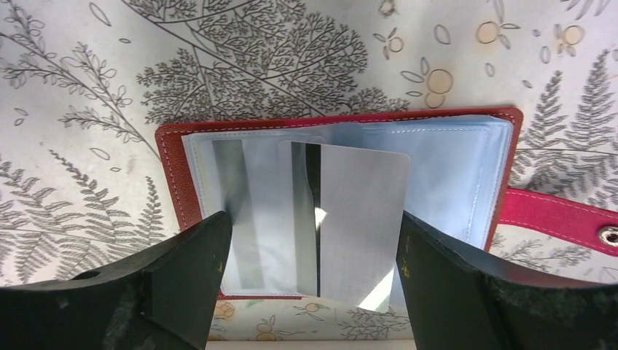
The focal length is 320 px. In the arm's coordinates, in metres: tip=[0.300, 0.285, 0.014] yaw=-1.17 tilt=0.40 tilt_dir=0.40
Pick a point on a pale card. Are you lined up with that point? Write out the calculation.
Pale card: pixel (362, 219)
Where the gripper would land: (310, 217)
Gap right in the image ≈ 0.023 m
Gap up in the image ≈ 0.006 m
Image right, in the arm's axes = (cos(yaw), sin(yaw)) = (cos(-1.17), sin(-1.17)) = (0.390, -0.921)
Image up, in the arm's axes = (-sin(yaw), cos(yaw)) = (0.921, 0.390)
Move = gap right × image right + gap up × image up = 0.023 × (0.390, -0.921) + 0.006 × (0.921, 0.390) = (0.014, -0.019) m
Target = tip + move = (0.300, 0.285) + (0.014, -0.019) = (0.314, 0.266) m
Length of the move = √(0.014² + (-0.019)²) = 0.024 m
Lined up (within 0.02 m)? 0.024 ≥ 0.02, so no
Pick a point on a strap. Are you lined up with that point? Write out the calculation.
Strap: pixel (561, 219)
Where the gripper would land: (310, 217)
Gap right in the image ≈ 0.125 m
Gap up in the image ≈ -0.005 m
Image right, in the arm's axes = (cos(yaw), sin(yaw)) = (cos(-1.17), sin(-1.17)) = (0.390, -0.921)
Image up, in the arm's axes = (-sin(yaw), cos(yaw)) = (0.921, 0.390)
Move = gap right × image right + gap up × image up = 0.125 × (0.390, -0.921) + (-0.005) × (0.921, 0.390) = (0.044, -0.117) m
Target = tip + move = (0.300, 0.285) + (0.044, -0.117) = (0.344, 0.168) m
Length of the move = √(0.044² + (-0.117)²) = 0.125 m
Lined up (within 0.02 m)? 0.125 ≥ 0.02, so no
